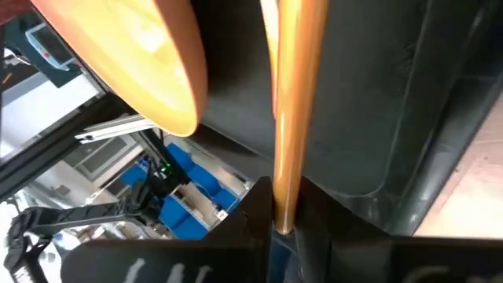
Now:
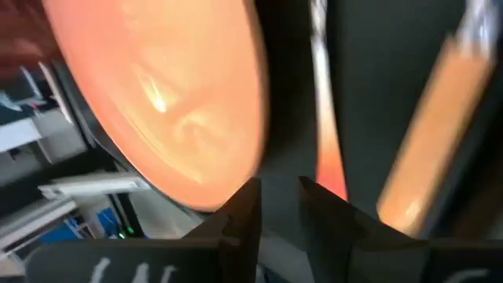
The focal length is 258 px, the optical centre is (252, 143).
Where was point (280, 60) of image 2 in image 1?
out of view
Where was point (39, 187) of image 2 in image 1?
[76, 136]
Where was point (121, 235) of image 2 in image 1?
[162, 169]
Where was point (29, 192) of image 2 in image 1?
[71, 142]
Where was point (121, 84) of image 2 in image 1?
[92, 22]
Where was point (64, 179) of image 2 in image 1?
[93, 126]
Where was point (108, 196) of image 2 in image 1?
[139, 135]
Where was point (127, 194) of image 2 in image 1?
[155, 133]
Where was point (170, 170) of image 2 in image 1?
[159, 105]
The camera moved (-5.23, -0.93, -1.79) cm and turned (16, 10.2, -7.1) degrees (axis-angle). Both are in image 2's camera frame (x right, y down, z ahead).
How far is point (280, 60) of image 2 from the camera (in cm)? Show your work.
Match in image 1: out of view, so can't triangulate
Depth by eye ≈ 14.1 cm
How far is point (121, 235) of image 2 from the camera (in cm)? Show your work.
Match in image 1: (162, 169)
Lens distortion: small
Without the rotation = (162, 169) rotated by (-16, -10.2, 7.1) degrees = (90, 235)
Parallax in x = 90 - 121 = -31 px
Pixels from centre = 90 - 252 = -162 px
Depth = (focal length * move right - pixels from centre * move ahead) / parallax = (258 * (-5.23) - (-162) * (-1.79)) / (-31) = (-1349.34 - 289.98) / (-31) = -1639.32 / (-31) = 52.9 cm
